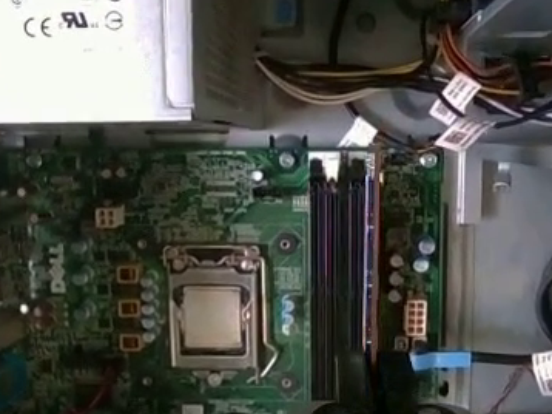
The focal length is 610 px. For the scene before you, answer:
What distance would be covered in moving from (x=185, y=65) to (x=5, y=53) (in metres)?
0.05

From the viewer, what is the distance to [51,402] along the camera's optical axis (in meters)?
0.34

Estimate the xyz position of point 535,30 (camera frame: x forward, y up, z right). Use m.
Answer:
(0.232, 0.070, 0.103)

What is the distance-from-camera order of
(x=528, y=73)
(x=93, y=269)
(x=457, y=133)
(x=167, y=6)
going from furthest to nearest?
(x=93, y=269) → (x=457, y=133) → (x=528, y=73) → (x=167, y=6)

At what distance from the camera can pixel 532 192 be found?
1.044ft

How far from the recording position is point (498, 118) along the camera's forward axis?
0.30 metres

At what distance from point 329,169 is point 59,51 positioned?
0.16 metres

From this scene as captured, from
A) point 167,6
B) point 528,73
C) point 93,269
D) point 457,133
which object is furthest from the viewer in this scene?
point 93,269

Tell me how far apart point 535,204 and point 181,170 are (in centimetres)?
19.0

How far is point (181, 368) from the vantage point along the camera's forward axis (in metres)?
0.33

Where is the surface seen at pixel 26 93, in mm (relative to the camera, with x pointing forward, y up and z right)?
(177, 32, -70)

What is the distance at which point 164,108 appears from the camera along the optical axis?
0.17 meters

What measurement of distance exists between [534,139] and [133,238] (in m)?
0.21

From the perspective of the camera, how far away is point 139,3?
171mm

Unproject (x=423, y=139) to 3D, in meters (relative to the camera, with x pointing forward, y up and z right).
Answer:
(0.311, 0.035, 0.077)

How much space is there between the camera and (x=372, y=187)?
11.86 inches

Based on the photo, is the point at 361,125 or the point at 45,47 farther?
the point at 361,125

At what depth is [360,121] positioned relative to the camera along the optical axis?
307mm

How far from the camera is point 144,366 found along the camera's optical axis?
0.33m

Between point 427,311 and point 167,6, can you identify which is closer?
point 167,6

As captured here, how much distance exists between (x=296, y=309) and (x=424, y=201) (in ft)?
0.29

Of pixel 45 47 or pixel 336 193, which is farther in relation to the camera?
pixel 336 193
